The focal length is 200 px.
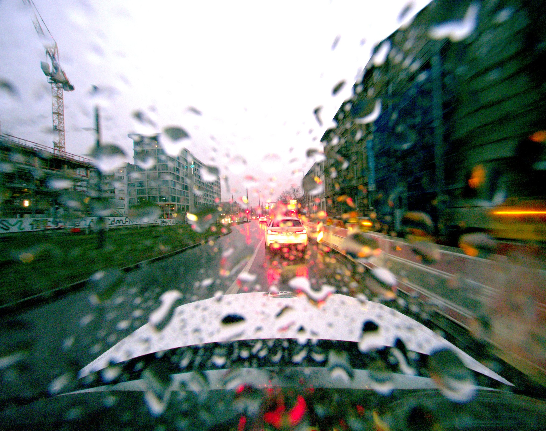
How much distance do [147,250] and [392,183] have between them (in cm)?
1303

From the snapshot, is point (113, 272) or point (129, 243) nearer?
point (113, 272)

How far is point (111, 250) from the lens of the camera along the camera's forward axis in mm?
10873

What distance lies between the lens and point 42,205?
40.4 metres

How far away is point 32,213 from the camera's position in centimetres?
3728

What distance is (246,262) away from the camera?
24.5ft

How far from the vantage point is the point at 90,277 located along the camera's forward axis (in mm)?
5191

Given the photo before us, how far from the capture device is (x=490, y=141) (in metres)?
2.97

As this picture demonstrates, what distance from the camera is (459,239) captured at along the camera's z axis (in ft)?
6.46

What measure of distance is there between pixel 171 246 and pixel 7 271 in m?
5.08

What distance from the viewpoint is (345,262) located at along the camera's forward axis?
19.5 feet

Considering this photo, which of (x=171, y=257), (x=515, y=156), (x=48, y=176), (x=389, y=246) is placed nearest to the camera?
(x=515, y=156)

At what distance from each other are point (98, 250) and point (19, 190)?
141 feet

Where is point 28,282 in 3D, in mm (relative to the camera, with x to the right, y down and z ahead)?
(-6137, 1667, 5050)

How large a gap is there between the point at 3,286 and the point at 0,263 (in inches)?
284

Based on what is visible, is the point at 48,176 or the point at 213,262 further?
the point at 48,176

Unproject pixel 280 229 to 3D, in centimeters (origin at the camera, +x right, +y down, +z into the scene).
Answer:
(12, 60, 790)

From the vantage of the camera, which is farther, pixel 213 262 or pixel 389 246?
pixel 213 262

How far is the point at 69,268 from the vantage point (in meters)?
6.33

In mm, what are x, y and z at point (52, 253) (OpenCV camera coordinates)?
(-13196, 2250, 12014)

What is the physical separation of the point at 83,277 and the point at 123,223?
5469 centimetres

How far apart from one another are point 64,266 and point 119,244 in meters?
8.74

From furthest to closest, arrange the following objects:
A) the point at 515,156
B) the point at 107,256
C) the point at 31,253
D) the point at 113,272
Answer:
1. the point at 31,253
2. the point at 107,256
3. the point at 113,272
4. the point at 515,156
